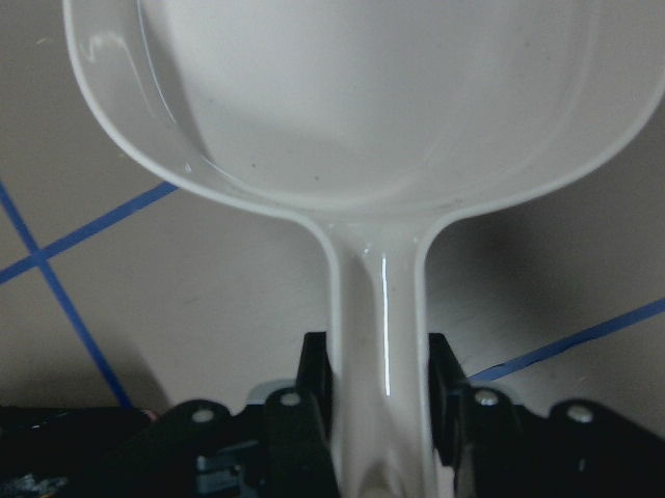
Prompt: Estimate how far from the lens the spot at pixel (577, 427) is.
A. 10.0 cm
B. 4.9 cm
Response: A

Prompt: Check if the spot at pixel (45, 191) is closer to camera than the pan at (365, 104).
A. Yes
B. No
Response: B

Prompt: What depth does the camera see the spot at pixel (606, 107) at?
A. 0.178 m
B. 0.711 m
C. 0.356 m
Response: A

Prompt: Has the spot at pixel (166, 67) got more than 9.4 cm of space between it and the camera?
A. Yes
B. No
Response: A

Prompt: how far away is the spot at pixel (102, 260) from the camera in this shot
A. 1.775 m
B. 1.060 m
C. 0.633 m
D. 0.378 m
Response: D

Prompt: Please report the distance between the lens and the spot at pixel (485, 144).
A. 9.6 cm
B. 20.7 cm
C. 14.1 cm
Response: B

